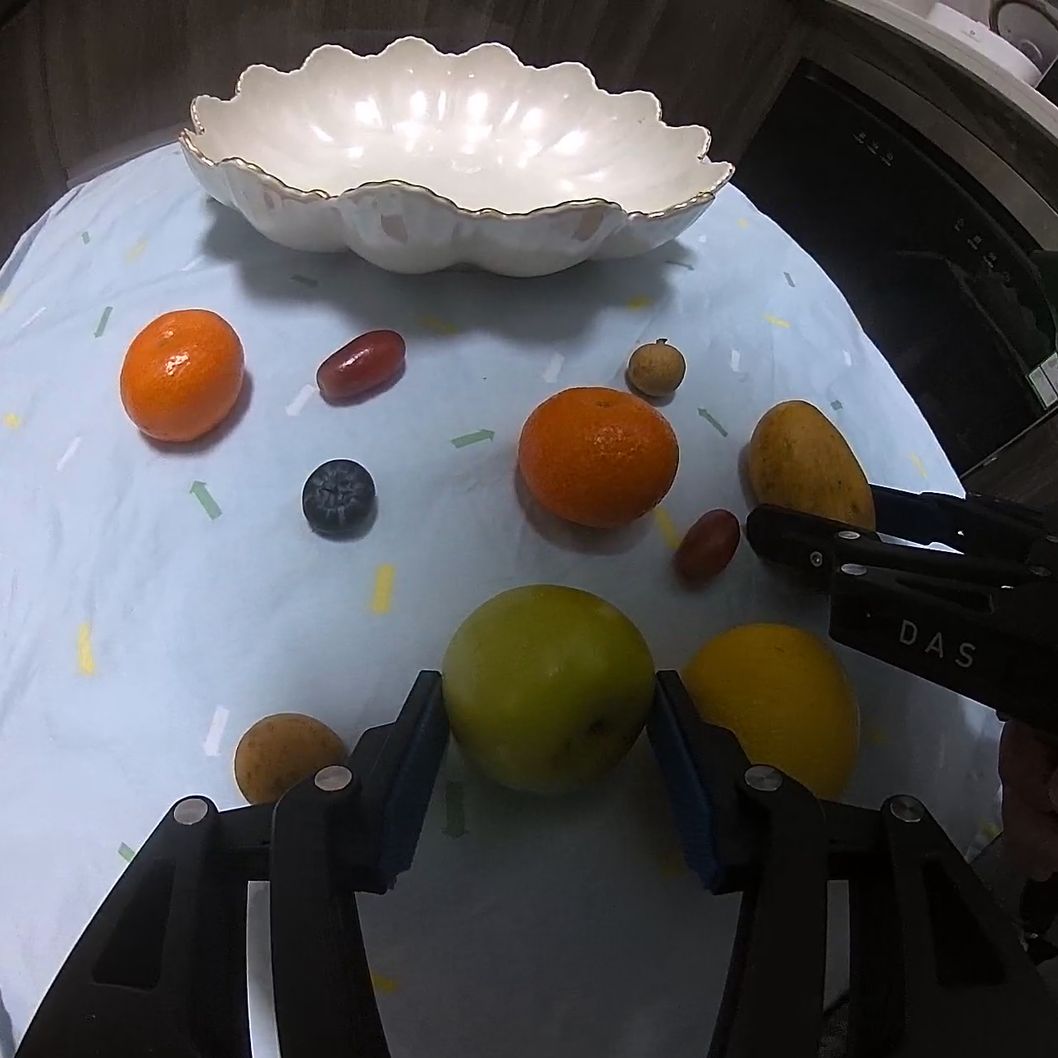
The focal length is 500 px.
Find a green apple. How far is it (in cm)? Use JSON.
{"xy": [545, 673], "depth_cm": 9.4}
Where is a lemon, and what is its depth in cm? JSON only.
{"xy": [773, 685], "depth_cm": 10.5}
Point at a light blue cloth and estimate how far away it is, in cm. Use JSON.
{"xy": [167, 611], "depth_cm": 11.3}
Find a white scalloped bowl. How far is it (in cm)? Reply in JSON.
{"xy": [413, 159], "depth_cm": 22.7}
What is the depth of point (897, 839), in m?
0.052
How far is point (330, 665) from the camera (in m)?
0.123
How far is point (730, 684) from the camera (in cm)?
10.9
